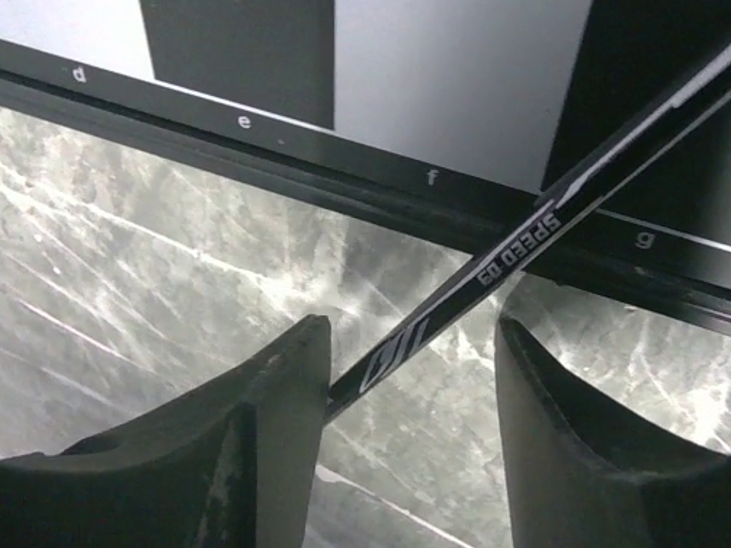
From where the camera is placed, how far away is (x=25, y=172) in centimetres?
18.8

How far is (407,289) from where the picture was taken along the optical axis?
15.5 centimetres

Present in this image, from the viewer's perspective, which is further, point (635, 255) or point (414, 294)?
point (414, 294)

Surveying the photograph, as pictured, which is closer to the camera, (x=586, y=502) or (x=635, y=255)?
(x=586, y=502)

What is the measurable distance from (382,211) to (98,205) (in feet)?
0.35

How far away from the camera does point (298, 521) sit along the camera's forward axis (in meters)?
0.12

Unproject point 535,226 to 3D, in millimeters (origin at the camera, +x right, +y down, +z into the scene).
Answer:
(26, -7, 95)

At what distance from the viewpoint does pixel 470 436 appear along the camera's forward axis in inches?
7.20

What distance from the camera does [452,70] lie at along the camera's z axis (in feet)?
0.30

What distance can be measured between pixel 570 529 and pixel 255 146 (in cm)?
8.2

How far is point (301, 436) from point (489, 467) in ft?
0.29

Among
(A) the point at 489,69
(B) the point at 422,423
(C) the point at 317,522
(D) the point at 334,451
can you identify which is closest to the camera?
(A) the point at 489,69

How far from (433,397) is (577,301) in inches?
2.28

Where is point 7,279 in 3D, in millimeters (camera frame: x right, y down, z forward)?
(-123, 2, 233)

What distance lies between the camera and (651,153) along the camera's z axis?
81 mm

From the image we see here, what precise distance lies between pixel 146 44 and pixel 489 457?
14.1cm

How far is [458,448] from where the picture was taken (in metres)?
0.19

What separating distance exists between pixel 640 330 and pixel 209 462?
97 mm

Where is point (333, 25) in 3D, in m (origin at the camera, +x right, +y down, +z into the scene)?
(-0.005, -0.037, 0.094)

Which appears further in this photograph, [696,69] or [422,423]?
[422,423]

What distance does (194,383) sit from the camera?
22.8 cm

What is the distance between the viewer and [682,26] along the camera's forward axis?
0.07 meters

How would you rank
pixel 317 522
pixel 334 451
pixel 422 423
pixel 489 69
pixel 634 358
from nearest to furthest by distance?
pixel 489 69 → pixel 634 358 → pixel 422 423 → pixel 334 451 → pixel 317 522
